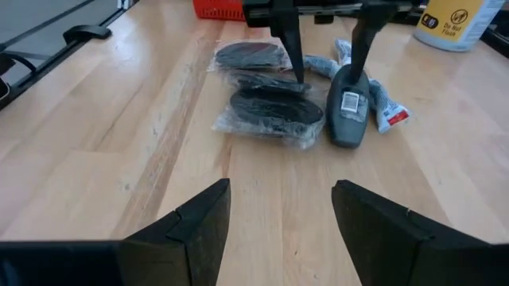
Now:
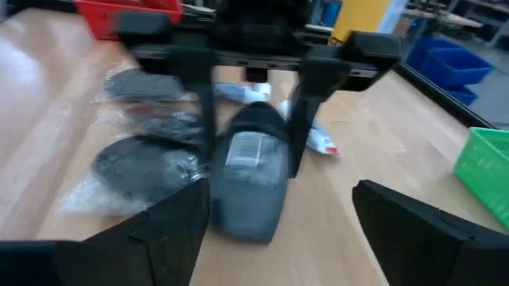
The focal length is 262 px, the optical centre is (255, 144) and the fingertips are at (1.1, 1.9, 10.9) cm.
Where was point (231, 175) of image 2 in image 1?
[343, 115]
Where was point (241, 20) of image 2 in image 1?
out of view
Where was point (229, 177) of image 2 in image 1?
[342, 115]
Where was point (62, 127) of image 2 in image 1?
[184, 85]
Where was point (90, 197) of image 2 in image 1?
[231, 123]
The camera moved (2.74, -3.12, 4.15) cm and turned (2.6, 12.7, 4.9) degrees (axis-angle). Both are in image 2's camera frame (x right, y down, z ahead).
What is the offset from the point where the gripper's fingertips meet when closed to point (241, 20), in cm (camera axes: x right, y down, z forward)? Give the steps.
In image 1: out of view, so can't triangulate
Depth ≈ 15.4 cm
Right of the camera = (x − centre x) × depth ÷ focal length = (241 − 255) × 15.4 ÷ 262 = -0.8 cm
Down from the camera = (y − centre y) × depth ÷ focal length = (20 − 144) × 15.4 ÷ 262 = -7.3 cm
From the fingertips = (right, down, depth) − fingertips = (-0.8, -7.3, 15.4) − (1.1, 1.9, 10.9) = (-1.9, -9.2, 4.5) cm
Would closing now pinch that exact spot? no
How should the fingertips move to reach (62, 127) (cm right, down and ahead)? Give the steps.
In image 1: (184, 85)
Lens distortion: small
Corrected for the turn = (184, 85) rotated by (-2.6, -12.7, -4.9) degrees = (113, 102)
Disparity in x = 113 − 62 = 51 px
Pixels from centre = 113 − 255 = -142 px
Depth = (focal length × move right − pixels from centre × move ahead) ÷ disparity = (262 × 2.74 − (-142) × 4.15) ÷ 51 = (717.88 − (-589.3)) ÷ 51 = 1307.18 ÷ 51 = 25.6 cm
Right of the camera ≈ -19.1 cm
Down from the camera ≈ -1.7 cm
From the fingertips = (right, down, depth) − fingertips = (-19.1, -1.7, 25.6) − (1.1, 1.9, 10.9) = (-20.2, -3.6, 14.7) cm
Would closing now pinch that exact spot? no
